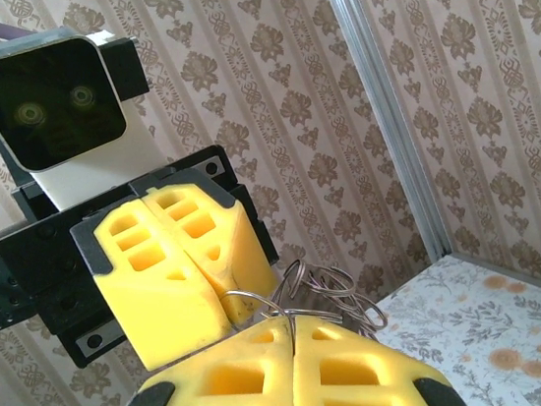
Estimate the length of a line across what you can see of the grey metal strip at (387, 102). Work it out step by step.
Real size ≈ 5.1 cm
Edge pixels: (372, 108), (396, 99)
Size in pixels = √((396 - 372)² + (108 - 99)²) = 26 px
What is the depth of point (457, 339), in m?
0.61
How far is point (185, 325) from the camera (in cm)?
10.5
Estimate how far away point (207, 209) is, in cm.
13.0
